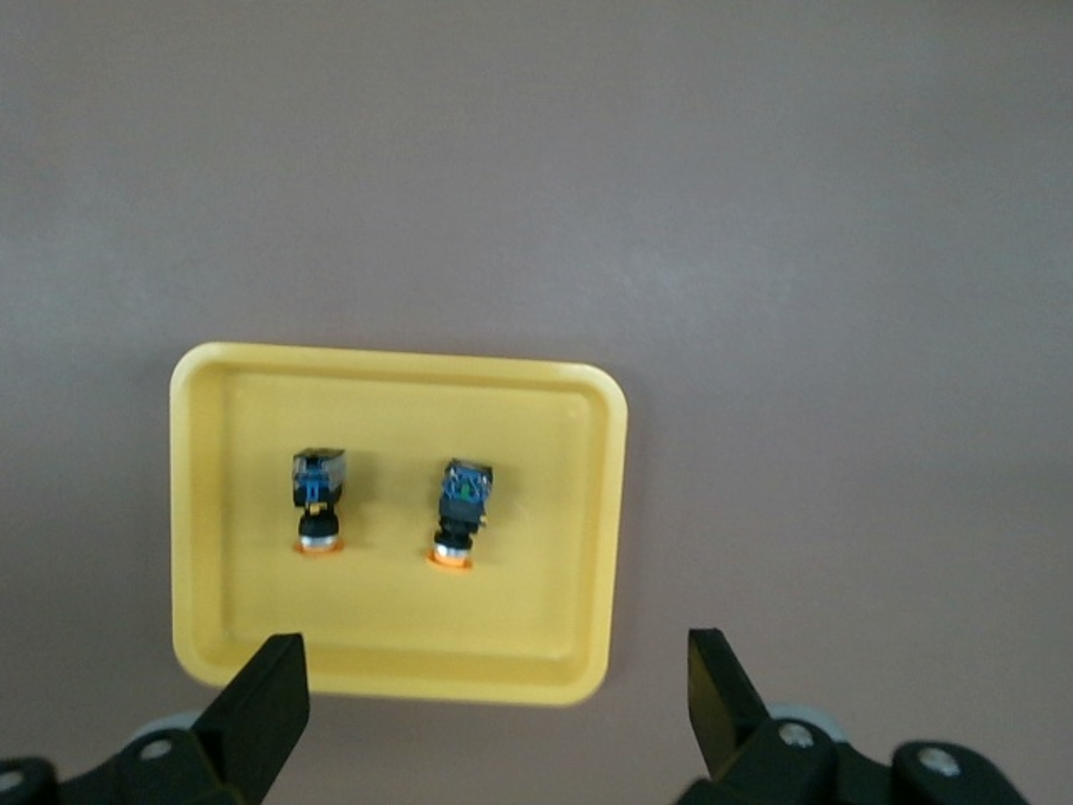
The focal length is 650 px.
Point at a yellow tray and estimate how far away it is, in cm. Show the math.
Position in the image: (515, 628)
Endpoints: (172, 511), (616, 537)
Span in pixels = √((616 − 172)² + (537 − 511)²) = 445 px
Physical span ≈ 33.1 cm
Distance from the camera = focal length × physical span / span in pixels = 650 × 33.1 / 445 = 48.3 cm
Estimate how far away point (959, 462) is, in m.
0.503
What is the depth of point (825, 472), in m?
0.504
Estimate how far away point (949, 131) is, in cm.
47.2
